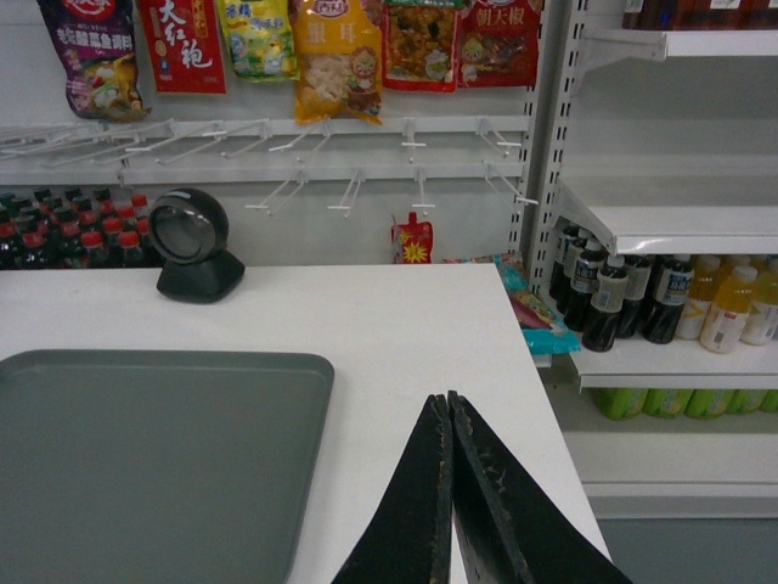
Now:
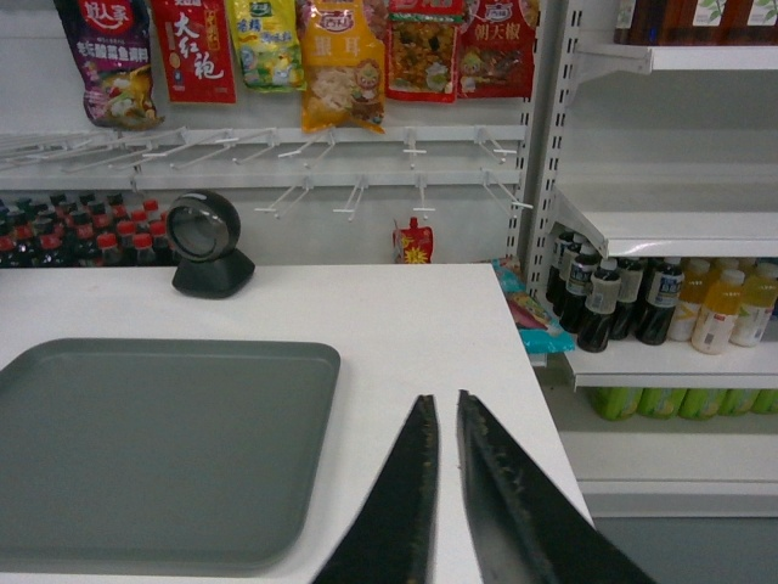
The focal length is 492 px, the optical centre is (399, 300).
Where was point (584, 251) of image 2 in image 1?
[589, 246]
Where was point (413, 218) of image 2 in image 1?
[412, 213]
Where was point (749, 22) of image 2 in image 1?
[771, 4]
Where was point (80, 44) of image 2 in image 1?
[60, 31]
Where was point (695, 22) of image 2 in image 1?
[713, 5]
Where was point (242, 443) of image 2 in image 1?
[227, 467]
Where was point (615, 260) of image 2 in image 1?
[623, 258]
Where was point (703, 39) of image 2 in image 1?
[720, 23]
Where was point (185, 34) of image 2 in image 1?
[171, 20]
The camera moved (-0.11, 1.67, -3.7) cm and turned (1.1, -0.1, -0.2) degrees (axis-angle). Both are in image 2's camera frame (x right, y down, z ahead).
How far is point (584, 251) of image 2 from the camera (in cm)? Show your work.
Same point in image 1: (589, 246)
Lens distortion: small
Without the rotation = (589, 246) rotated by (-1.1, 0.1, 0.2) degrees = (590, 256)
Shift in x = 590 - 584 = 6 px, too small to triangulate
Estimated depth ≈ 104.7 cm
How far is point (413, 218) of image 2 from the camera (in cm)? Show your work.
Same point in image 1: (412, 213)
Lens distortion: small
Without the rotation = (412, 213) rotated by (-1.1, 0.1, 0.2) degrees = (413, 223)
Shift in y = 223 - 218 = 5 px, too small to triangulate
Estimated depth ≈ 114.0 cm
